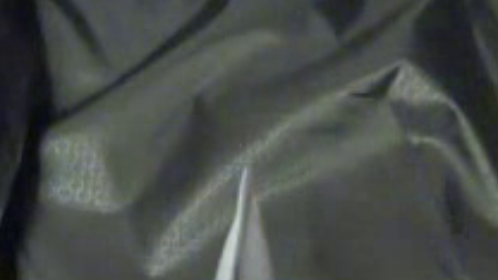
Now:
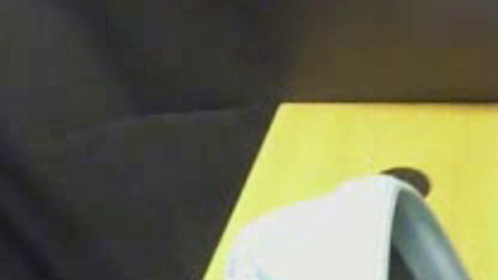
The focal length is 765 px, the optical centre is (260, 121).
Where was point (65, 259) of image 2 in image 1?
out of view
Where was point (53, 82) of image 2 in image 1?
out of view
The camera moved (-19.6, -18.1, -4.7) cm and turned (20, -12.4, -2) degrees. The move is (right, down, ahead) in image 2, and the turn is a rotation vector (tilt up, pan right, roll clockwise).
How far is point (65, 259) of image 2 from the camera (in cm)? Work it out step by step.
In image 1: out of view, so can't triangulate
Estimated depth ≈ 88.1 cm
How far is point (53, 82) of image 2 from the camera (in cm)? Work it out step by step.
In image 1: out of view, so can't triangulate
Estimated depth ≈ 75.7 cm
